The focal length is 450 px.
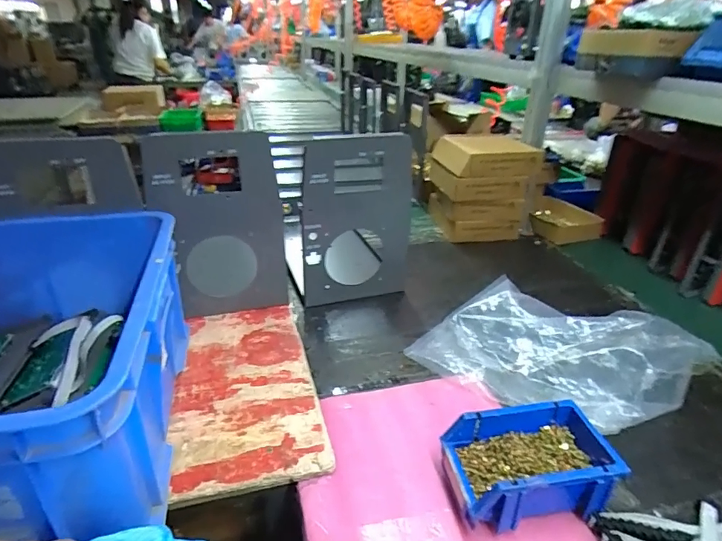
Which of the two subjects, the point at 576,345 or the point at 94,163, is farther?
the point at 576,345

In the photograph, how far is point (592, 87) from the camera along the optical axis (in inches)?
38.79

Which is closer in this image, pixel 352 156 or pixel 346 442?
pixel 346 442

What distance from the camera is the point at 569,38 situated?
1060 millimetres

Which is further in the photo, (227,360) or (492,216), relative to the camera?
(492,216)

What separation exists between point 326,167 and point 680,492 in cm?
62.5

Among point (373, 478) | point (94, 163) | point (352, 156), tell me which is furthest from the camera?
point (352, 156)

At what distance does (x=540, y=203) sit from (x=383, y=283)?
0.746 meters

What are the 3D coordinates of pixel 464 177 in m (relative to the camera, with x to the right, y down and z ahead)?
(0.241, -0.217, 1.048)

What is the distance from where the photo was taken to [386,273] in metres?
0.901

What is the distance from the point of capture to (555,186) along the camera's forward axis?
1.384 metres

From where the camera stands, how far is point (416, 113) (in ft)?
5.455

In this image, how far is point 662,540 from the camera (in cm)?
44.2

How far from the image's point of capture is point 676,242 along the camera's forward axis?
0.972m

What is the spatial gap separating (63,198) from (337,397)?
18.42 inches

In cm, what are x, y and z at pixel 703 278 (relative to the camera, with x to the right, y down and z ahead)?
(69.1, 1.6, 90.9)

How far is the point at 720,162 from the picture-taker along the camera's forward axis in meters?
0.938

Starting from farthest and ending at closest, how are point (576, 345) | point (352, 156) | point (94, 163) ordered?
point (352, 156) → point (576, 345) → point (94, 163)

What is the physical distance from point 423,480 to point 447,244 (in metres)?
0.693

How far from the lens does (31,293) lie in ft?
2.188

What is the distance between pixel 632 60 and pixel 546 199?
59.5cm

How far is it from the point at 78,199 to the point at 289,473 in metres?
0.469

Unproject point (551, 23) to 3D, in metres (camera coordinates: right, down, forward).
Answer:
(0.451, -0.586, 1.067)
